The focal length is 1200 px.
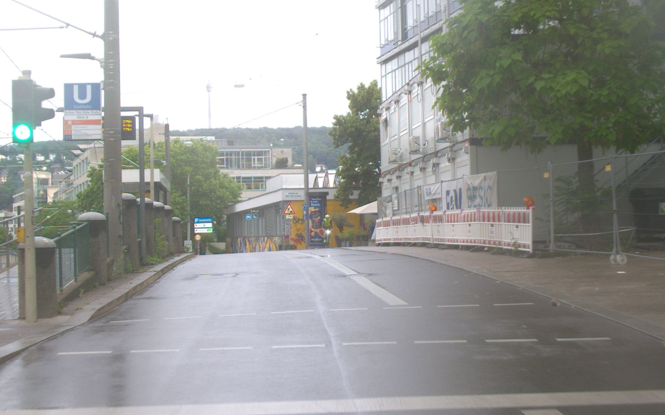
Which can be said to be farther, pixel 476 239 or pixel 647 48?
pixel 476 239

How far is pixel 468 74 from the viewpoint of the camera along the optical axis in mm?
27512

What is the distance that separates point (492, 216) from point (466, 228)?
133 inches

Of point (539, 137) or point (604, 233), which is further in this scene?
point (539, 137)

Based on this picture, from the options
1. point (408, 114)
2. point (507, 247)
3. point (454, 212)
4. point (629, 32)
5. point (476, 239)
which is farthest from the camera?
point (408, 114)

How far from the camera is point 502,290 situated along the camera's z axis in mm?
18002

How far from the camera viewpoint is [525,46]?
88.6ft

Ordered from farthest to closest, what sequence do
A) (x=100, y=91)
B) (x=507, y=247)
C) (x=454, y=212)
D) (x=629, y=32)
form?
(x=454, y=212)
(x=507, y=247)
(x=629, y=32)
(x=100, y=91)

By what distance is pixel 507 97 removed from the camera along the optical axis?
2816 cm

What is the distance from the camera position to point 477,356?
1100 centimetres

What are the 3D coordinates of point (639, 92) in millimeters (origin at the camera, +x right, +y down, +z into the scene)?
(6625, -2471, 25890)

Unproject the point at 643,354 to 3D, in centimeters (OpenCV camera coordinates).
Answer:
(282, 133, 1091)

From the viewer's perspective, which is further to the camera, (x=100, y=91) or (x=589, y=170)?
(x=589, y=170)

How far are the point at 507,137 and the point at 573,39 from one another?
165 inches

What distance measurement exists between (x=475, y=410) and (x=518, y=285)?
33.6 ft

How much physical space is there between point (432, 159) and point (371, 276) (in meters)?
18.3

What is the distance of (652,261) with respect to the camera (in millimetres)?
23327

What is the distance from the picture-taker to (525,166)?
3273 centimetres

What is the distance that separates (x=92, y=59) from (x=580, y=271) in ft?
33.3

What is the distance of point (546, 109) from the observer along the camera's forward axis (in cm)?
2741

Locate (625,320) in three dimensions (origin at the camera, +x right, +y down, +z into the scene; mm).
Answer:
(3144, 1202, 12907)

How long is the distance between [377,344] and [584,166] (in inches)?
871

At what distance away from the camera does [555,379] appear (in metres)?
9.51
